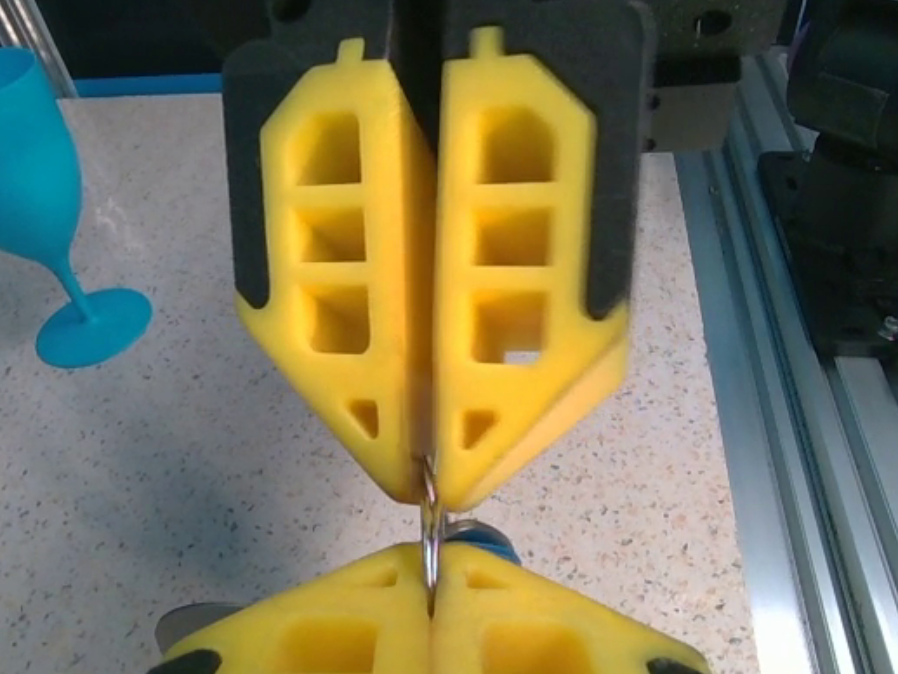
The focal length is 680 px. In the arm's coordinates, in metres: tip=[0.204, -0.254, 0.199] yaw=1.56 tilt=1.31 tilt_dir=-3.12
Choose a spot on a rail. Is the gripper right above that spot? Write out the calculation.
Rail: at (806, 442)
Going straight down, the gripper lands: below the picture
Error right in the picture ≈ 0.161 m
Error up in the picture ≈ 0.167 m
Picture right, in the arm's axes = (cos(yaw), sin(yaw)) = (cos(1.56), sin(1.56)) = (0.011, 1.000)
Picture up, in the arm's axes = (-sin(yaw), cos(yaw)) = (-1.000, 0.011)
Move = error right * picture right + error up * picture up = 0.161 * (0.011, 1.000) + 0.167 * (-1.000, 0.011) = (-0.165, 0.163) m
Goal = tip + move = (0.204, -0.254) + (-0.165, 0.163) = (0.039, -0.091) m
Distance to move = sqrt((-0.165)^2 + 0.163^2) = 0.232 m
Lined up (within 0.02 m)? 0.232 >= 0.02, so no
